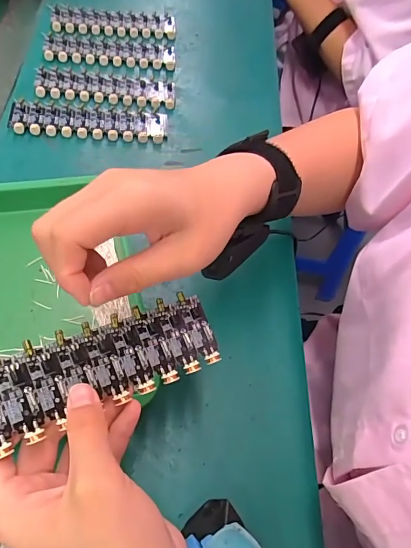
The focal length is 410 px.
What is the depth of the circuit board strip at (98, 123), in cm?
43.8
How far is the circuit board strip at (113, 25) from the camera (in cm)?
52.6
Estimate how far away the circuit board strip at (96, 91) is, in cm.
46.5
